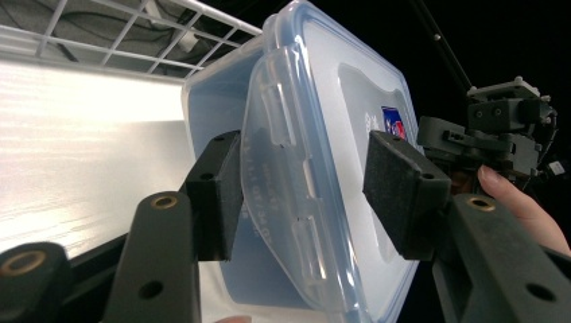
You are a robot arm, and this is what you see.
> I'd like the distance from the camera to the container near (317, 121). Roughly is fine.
The container near (317, 121) sits about 10 centimetres away.
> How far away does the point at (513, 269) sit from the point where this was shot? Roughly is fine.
5 centimetres from the camera.
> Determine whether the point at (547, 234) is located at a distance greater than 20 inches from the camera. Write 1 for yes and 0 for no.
0
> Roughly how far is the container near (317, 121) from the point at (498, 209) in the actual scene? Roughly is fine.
approx 6 centimetres
